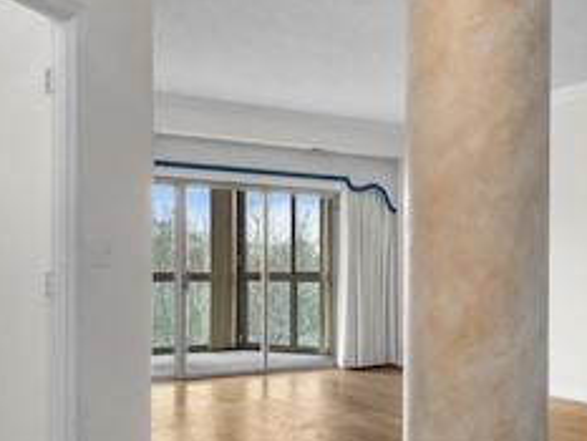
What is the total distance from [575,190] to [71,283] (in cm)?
492

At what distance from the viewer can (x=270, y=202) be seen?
864cm

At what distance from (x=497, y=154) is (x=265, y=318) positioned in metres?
6.10

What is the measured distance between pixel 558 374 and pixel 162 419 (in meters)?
3.36

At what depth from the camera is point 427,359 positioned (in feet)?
8.95

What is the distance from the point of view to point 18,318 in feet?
10.2

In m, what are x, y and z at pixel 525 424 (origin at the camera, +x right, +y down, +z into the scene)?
(0.80, 0.70, 2.62)

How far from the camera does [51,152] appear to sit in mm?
3055

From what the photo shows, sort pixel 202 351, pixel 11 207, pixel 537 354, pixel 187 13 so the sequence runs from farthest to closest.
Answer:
pixel 202 351 → pixel 187 13 → pixel 11 207 → pixel 537 354

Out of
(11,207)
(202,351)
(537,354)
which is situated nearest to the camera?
(537,354)

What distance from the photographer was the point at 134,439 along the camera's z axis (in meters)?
3.30

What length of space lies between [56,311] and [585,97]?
5.12m

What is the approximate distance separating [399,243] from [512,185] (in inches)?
252

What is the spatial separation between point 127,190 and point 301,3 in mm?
2188

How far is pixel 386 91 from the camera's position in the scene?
24.3ft

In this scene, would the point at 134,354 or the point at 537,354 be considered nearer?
the point at 537,354

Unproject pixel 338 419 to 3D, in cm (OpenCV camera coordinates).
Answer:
(34, 147, 582)

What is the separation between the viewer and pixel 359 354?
8.73 metres

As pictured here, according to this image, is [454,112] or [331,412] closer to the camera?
[454,112]

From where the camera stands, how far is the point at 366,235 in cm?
894

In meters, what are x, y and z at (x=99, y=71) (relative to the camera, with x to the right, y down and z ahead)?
(-0.69, -0.53, 3.21)

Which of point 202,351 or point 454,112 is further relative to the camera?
point 202,351

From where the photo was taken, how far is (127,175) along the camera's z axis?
3.36m
